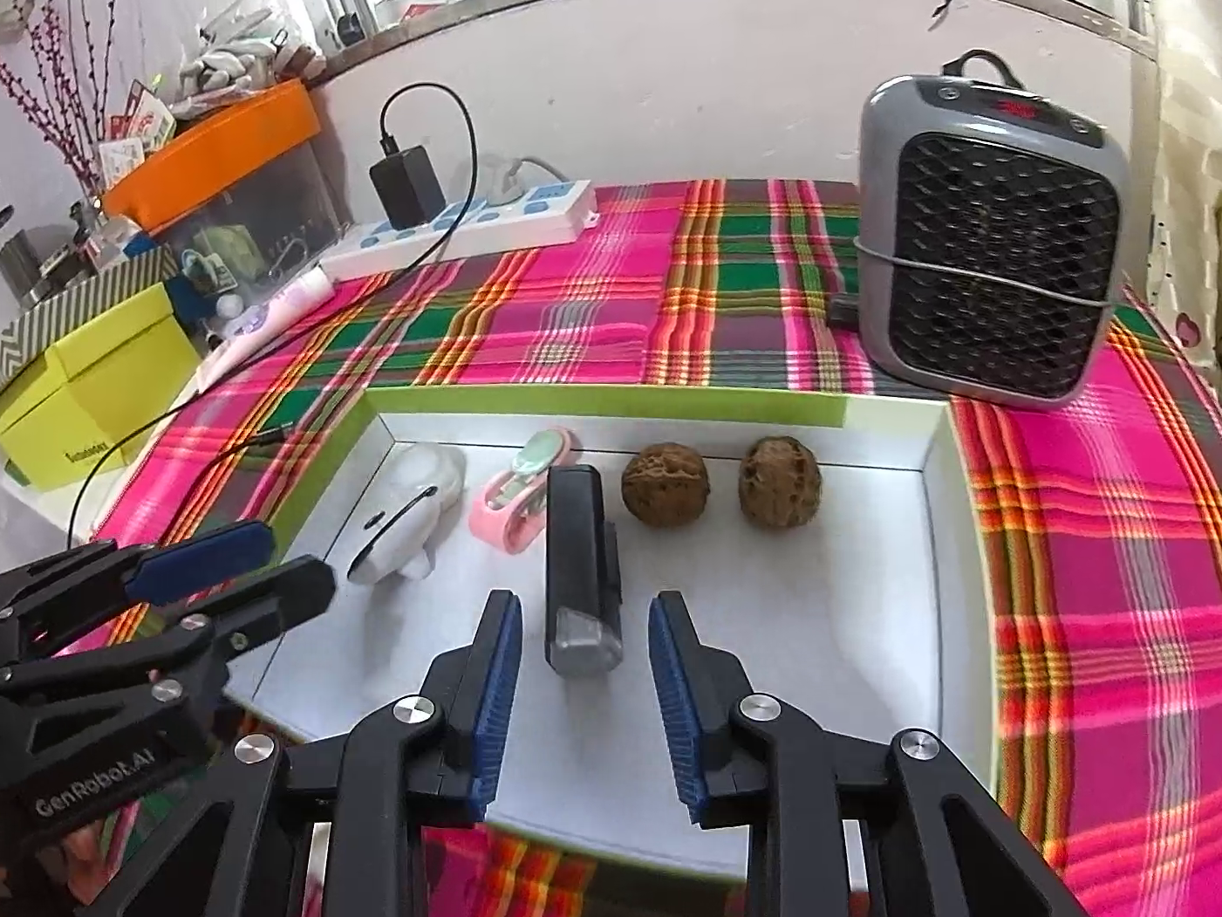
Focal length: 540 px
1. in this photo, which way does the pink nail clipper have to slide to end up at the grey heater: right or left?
Right
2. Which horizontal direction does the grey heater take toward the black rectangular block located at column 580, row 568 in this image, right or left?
Left
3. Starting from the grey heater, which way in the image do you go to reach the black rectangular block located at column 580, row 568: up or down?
Down
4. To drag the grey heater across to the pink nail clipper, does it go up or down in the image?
Down
